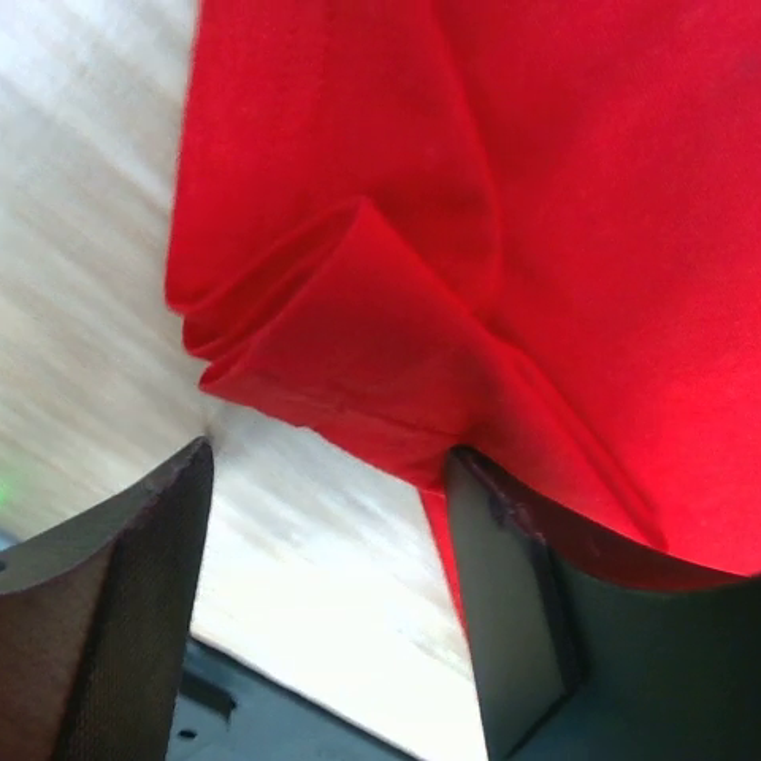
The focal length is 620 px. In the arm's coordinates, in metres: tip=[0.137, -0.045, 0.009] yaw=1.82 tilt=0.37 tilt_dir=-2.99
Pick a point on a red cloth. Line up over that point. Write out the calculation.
Red cloth: pixel (541, 233)
Going straight down, the gripper lands at: (332, 454)
Offset right in the picture ≈ 0.042 m
Offset up in the picture ≈ 0.055 m
Picture right, in the arm's axes = (cos(yaw), sin(yaw)) = (cos(1.82), sin(1.82)) = (-0.247, 0.969)
Picture up, in the arm's axes = (-sin(yaw), cos(yaw)) = (-0.969, -0.247)
Move = offset right × picture right + offset up × picture up = 0.042 × (-0.247, 0.969) + 0.055 × (-0.969, -0.247) = (-0.064, 0.027) m
Target = tip + move = (0.137, -0.045) + (-0.064, 0.027) = (0.073, -0.018) m
Length of the move = √((-0.064)² + 0.027²) = 0.069 m
Lined up already (within 0.02 m)? 0.069 ≥ 0.02, so no
